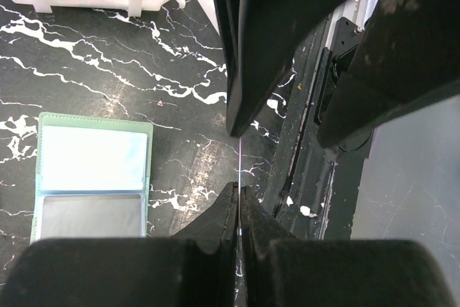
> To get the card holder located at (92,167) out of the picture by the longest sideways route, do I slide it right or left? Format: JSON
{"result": "right"}
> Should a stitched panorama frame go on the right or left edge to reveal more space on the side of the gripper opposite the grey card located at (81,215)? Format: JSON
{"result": "right"}
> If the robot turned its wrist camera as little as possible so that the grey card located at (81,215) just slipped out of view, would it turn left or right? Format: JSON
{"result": "right"}
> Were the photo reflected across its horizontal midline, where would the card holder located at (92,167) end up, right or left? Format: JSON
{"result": "left"}
